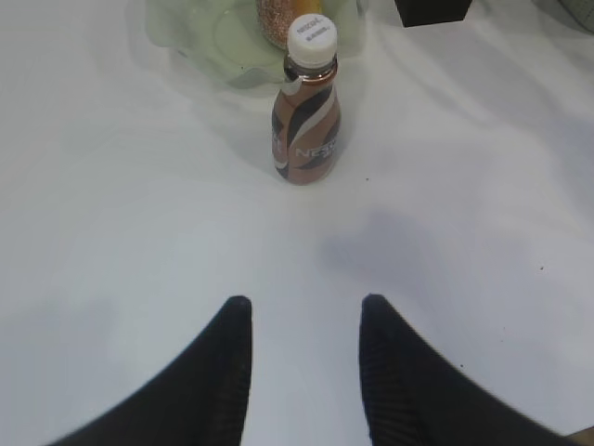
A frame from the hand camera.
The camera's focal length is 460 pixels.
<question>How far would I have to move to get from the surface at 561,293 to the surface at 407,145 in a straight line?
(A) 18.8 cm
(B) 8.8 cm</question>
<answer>(A) 18.8 cm</answer>
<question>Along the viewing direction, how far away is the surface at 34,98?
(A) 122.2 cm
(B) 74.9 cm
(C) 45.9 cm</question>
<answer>(C) 45.9 cm</answer>
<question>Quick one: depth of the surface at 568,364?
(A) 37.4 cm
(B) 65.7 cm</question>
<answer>(A) 37.4 cm</answer>
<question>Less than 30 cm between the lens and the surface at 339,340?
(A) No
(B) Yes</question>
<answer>(A) No</answer>
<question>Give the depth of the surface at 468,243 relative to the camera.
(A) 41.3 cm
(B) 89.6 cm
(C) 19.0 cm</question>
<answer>(A) 41.3 cm</answer>
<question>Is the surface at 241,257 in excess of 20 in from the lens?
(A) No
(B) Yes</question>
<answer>(A) No</answer>
